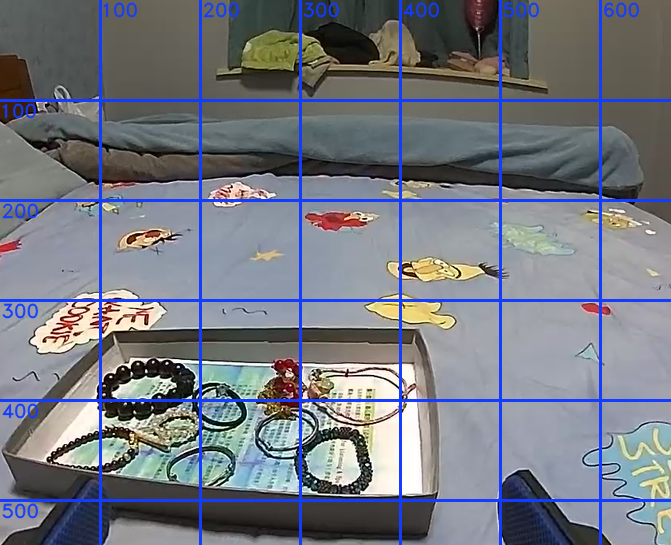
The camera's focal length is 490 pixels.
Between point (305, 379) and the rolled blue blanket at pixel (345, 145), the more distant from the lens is the rolled blue blanket at pixel (345, 145).
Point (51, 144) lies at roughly 1.28 m from the camera.
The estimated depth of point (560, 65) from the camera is 2.08 m.
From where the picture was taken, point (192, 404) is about 0.37 m away.
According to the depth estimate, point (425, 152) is 1.21 m from the camera.
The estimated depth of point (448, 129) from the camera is 1.24 m.
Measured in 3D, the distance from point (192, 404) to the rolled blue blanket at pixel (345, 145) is 0.98 m.
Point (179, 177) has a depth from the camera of 1.24 m.
